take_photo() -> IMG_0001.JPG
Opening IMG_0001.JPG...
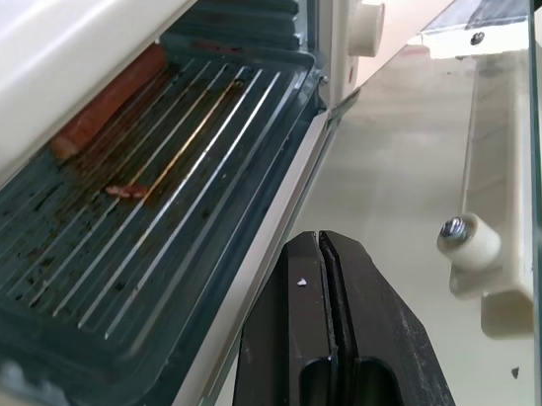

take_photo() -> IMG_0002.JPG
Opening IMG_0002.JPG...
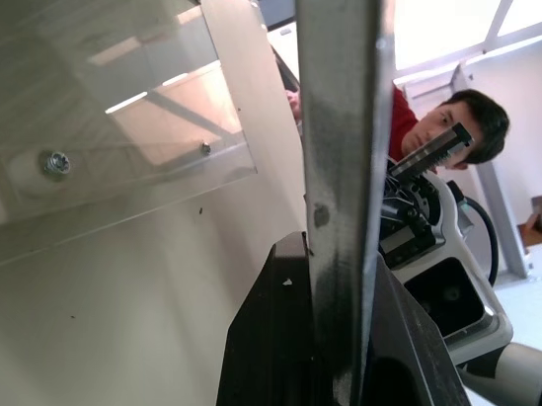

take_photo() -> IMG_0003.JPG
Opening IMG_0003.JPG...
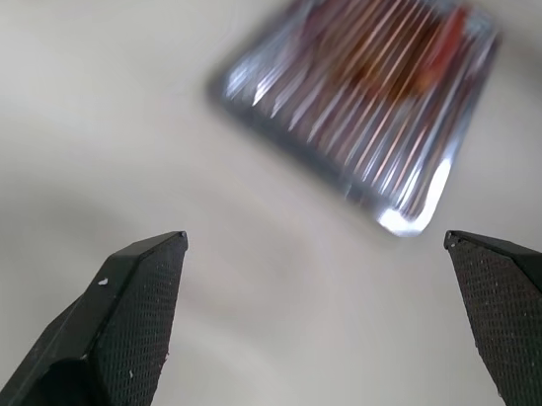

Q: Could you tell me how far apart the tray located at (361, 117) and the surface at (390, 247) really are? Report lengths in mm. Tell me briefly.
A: Estimated: 82 millimeters.
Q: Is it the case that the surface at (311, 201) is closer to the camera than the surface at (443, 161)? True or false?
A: True.
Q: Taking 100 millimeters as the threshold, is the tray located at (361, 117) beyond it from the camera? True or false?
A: True.
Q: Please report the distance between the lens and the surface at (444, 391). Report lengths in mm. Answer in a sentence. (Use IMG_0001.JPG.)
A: The surface at (444, 391) sits about 57 millimeters away.
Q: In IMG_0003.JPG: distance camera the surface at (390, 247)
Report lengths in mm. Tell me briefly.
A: Estimated at 203 millimeters.
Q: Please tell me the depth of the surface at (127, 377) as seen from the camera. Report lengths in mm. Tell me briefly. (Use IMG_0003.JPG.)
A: Roughly 66 millimeters.
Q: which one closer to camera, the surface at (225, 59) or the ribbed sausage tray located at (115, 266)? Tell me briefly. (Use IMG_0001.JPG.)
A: Looks like the ribbed sausage tray located at (115, 266).
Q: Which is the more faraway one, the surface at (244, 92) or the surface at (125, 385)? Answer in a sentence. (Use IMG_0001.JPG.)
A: The surface at (244, 92) is the more distant one.
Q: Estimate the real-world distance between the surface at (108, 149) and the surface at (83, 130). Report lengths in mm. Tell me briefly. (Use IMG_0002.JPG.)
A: Roughly 15 millimeters in a straight line.
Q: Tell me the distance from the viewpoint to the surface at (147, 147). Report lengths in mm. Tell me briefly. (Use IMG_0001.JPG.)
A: Somewhere near 236 millimeters.
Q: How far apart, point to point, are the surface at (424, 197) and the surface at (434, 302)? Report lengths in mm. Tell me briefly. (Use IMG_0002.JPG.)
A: About 59 millimeters apart.
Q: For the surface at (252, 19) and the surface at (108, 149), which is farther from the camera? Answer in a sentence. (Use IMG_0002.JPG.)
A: It's the surface at (252, 19).
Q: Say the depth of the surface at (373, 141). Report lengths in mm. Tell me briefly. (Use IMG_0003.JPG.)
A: About 231 millimeters from the camera.
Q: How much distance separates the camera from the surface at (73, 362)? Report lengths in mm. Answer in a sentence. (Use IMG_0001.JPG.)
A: The depth is 161 millimeters.
